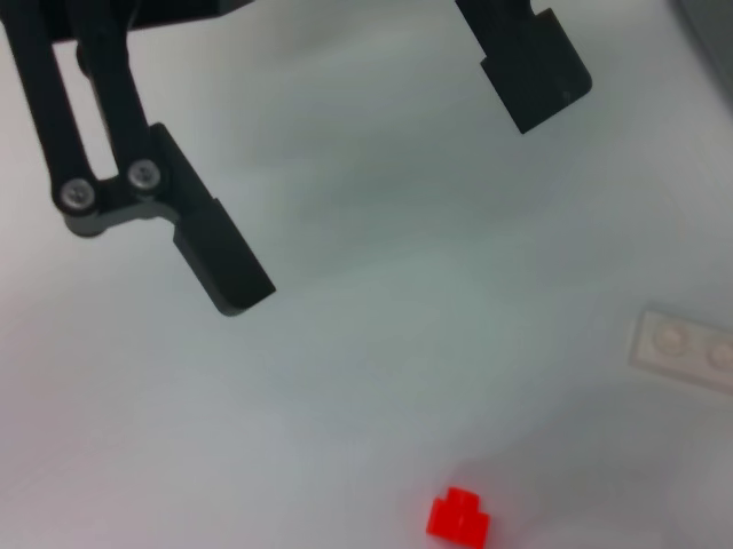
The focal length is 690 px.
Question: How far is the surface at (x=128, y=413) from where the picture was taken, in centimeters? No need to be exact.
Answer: The surface at (x=128, y=413) sits about 22 cm away.

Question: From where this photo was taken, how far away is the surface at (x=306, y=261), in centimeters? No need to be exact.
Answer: Close to 23 cm.

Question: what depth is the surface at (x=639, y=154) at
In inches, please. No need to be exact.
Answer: It's 9 in away.

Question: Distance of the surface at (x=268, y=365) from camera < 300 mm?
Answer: yes

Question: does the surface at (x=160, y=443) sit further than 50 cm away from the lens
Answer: no

